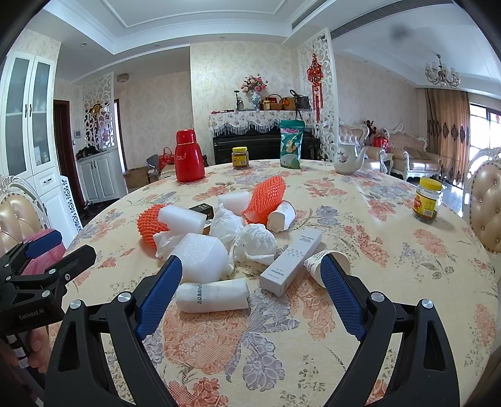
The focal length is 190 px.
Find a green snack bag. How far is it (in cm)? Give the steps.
Pixel: (291, 129)
Opposite edges: (280, 144), (301, 144)
Span in pixels = 301 - 280 = 21 px
Physical span ~ 10.3 cm
Depth = focal length * physical span / span in pixels = 190 * 10.3 / 21 = 93.2 cm
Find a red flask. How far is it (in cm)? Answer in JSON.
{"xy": [190, 168], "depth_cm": 81.6}
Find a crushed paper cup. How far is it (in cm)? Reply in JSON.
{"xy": [312, 263], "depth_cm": 24.7}
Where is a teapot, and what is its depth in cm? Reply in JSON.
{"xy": [347, 161], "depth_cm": 77.4}
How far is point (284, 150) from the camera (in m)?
0.928
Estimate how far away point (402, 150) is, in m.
2.925
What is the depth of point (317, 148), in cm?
274.1
